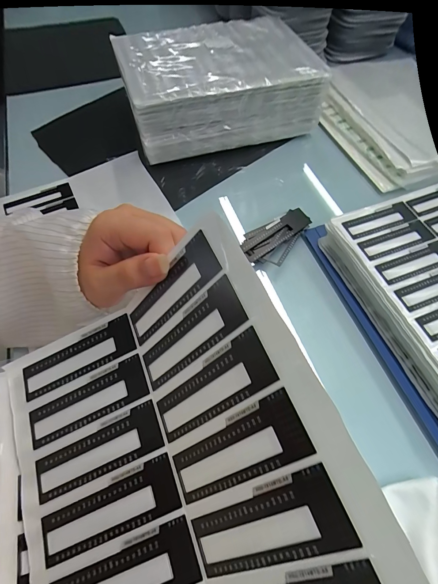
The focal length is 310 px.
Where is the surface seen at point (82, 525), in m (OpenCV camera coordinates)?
(-0.079, 0.136, 0.178)

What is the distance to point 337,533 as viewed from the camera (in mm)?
118

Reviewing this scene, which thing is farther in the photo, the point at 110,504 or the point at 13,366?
the point at 13,366

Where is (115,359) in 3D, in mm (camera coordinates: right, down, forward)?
(-71, 47, 213)

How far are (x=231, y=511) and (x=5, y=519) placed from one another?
14.6 centimetres

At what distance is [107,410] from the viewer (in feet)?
0.66

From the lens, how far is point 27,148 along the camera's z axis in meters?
0.75

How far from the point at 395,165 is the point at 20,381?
500mm

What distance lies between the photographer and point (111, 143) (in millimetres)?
797

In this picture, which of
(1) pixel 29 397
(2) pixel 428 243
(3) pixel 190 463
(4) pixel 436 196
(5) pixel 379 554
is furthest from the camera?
(4) pixel 436 196

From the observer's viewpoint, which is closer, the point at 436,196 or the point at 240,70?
the point at 436,196

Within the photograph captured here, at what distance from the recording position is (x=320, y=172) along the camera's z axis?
0.54m

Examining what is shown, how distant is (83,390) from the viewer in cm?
21.1

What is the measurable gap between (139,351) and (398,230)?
31.2 cm

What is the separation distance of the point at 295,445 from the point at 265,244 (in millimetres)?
263

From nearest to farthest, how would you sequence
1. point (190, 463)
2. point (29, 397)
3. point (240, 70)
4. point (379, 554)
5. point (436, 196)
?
1. point (379, 554)
2. point (190, 463)
3. point (29, 397)
4. point (436, 196)
5. point (240, 70)

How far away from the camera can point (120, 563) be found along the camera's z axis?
0.17m

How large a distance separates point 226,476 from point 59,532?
4.39 inches

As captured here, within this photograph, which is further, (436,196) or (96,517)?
(436,196)

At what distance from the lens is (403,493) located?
0.25 metres

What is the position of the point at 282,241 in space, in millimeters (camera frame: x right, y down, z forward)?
(76, -60, 367)

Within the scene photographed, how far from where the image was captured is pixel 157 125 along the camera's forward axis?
0.40m

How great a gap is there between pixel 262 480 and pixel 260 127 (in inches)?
17.79
